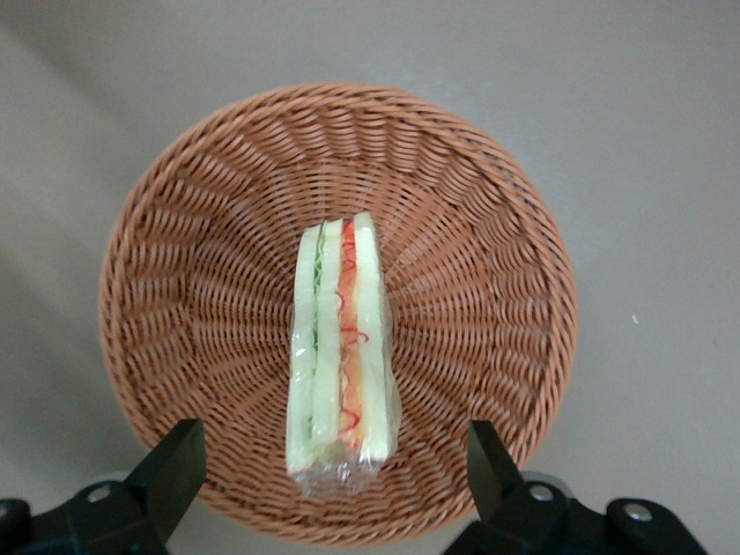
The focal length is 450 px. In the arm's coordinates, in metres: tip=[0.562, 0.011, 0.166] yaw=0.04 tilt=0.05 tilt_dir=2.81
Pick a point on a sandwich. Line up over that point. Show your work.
Sandwich: at (338, 348)
Going straight down, the gripper lands at: (353, 371)
Gap right in the picture: about -0.009 m
Gap up in the picture: about 0.009 m
Picture right, in the arm's axes = (cos(yaw), sin(yaw)) = (cos(0.04), sin(0.04)) = (0.999, 0.040)
Picture up, in the arm's axes = (-sin(yaw), cos(yaw)) = (-0.040, 0.999)
Move = gap right * picture right + gap up * picture up = -0.009 * (0.999, 0.040) + 0.009 * (-0.040, 0.999) = (-0.009, 0.009) m
New position = tip + move = (0.562, 0.011) + (-0.009, 0.009) = (0.553, 0.020) m
Distance to move = sqrt((-0.009)^2 + 0.009^2) = 0.013 m
Lined up to begin with (within 0.02 m)? 0.013 < 0.02, so yes
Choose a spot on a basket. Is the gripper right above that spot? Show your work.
Basket: at (186, 208)
Going straight down, the gripper lands at: (353, 371)
Gap right in the picture: about -0.110 m
Gap up in the picture: about 0.082 m
Picture right, in the arm's axes = (cos(yaw), sin(yaw)) = (cos(0.04), sin(0.04)) = (0.999, 0.040)
Picture up, in the arm's axes = (-sin(yaw), cos(yaw)) = (-0.040, 0.999)
Move = gap right * picture right + gap up * picture up = -0.110 * (0.999, 0.040) + 0.082 * (-0.040, 0.999) = (-0.113, 0.078) m
New position = tip + move = (0.562, 0.011) + (-0.113, 0.078) = (0.449, 0.089) m
Distance to move = sqrt((-0.113)^2 + 0.078^2) = 0.137 m
Lined up (within 0.02 m)? 0.137 >= 0.02, so no
